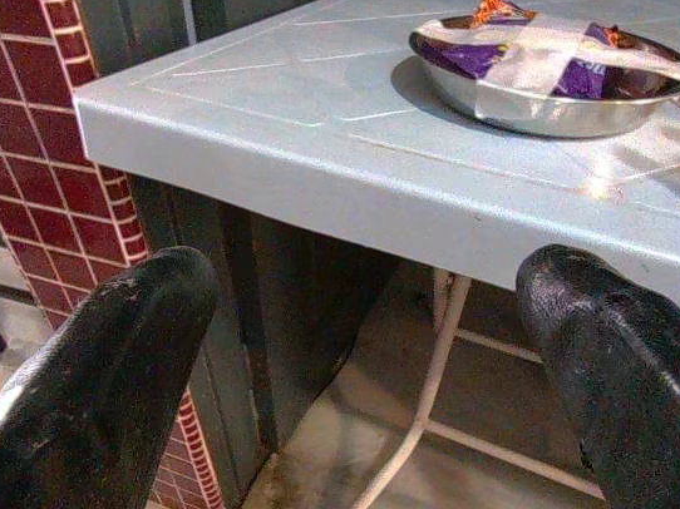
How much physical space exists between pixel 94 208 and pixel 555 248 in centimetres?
40.4

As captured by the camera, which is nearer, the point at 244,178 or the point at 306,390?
the point at 244,178

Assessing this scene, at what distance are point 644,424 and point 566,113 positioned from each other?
0.229 meters

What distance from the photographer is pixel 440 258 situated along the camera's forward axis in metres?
0.250

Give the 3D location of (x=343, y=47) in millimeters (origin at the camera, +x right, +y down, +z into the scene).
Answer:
(3, -170, 415)

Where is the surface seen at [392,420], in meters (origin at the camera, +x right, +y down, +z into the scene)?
(0.093, 0.297, 0.920)

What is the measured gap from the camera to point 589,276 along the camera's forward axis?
84mm

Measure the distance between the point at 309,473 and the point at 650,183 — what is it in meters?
0.751

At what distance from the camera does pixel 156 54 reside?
405 mm

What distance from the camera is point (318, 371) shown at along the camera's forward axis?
914 millimetres

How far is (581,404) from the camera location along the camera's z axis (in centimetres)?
8.0

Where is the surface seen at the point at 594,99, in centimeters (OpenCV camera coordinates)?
(12.6, -7.7, 25.3)

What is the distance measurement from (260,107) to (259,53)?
10.7cm

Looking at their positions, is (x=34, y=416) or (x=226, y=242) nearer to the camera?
(x=34, y=416)

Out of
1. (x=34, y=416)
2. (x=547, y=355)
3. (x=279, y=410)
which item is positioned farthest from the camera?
(x=279, y=410)

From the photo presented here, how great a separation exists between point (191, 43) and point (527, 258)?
0.418m

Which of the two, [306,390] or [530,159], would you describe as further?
[306,390]

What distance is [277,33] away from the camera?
0.440m

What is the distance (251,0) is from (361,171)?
309 millimetres

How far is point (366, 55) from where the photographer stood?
0.398 m

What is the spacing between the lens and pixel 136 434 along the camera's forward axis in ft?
0.224

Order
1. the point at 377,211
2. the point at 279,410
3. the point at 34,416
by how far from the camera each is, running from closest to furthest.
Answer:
the point at 34,416 < the point at 377,211 < the point at 279,410

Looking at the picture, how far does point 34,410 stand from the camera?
0.184 feet
